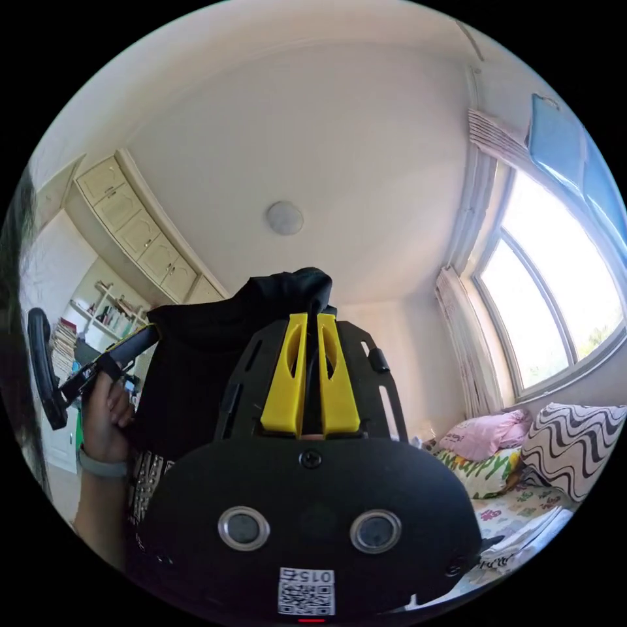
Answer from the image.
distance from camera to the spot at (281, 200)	144cm
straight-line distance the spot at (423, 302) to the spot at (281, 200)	260cm
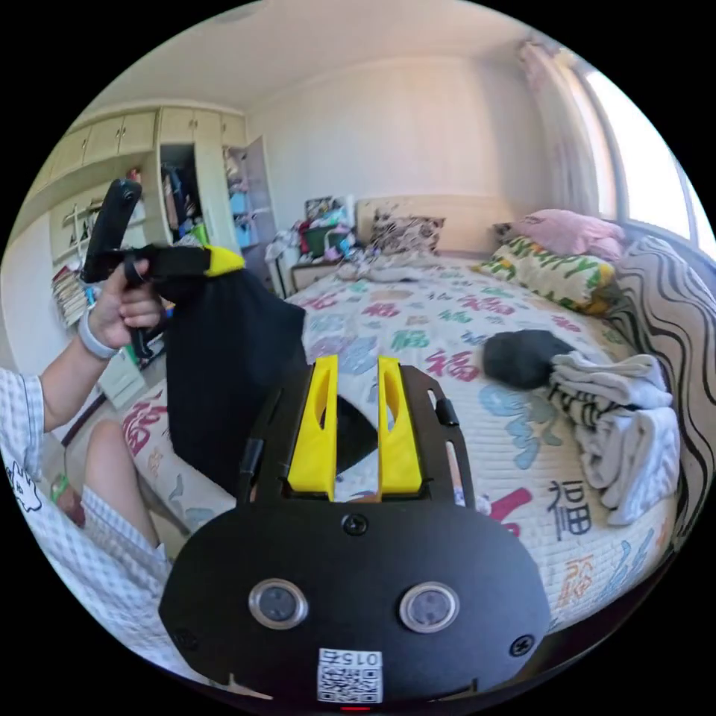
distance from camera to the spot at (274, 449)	7cm
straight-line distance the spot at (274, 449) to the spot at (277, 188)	317cm
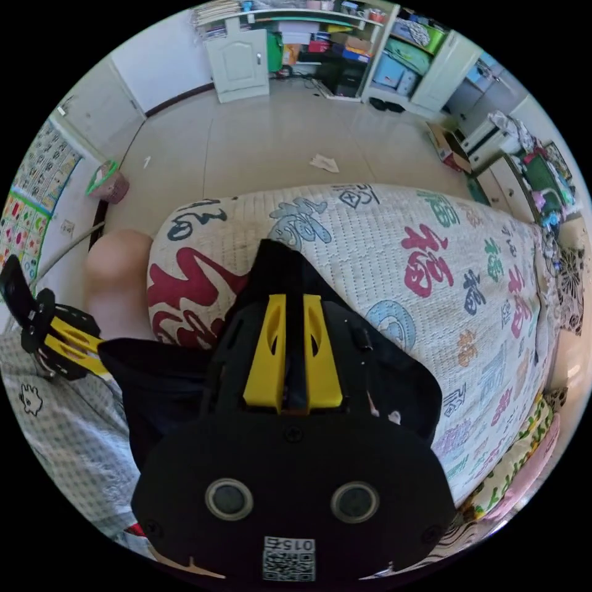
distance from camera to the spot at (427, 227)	26cm
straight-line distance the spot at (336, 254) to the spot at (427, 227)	20cm
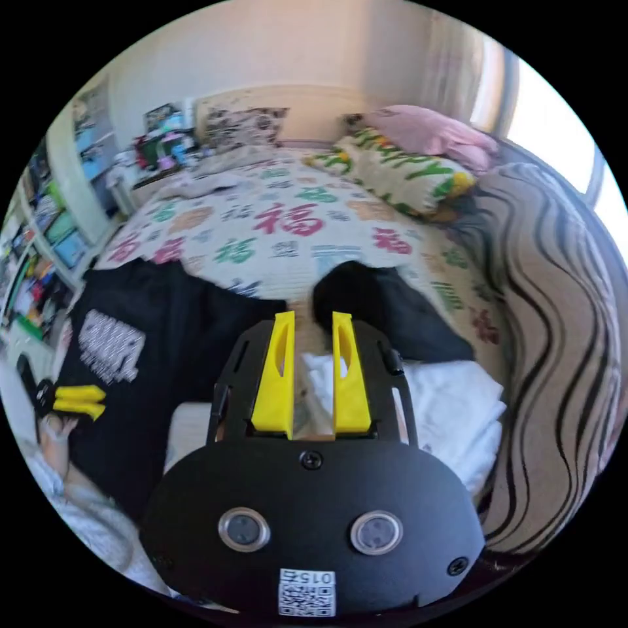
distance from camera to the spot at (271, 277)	42cm
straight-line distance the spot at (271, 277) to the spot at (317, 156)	101cm
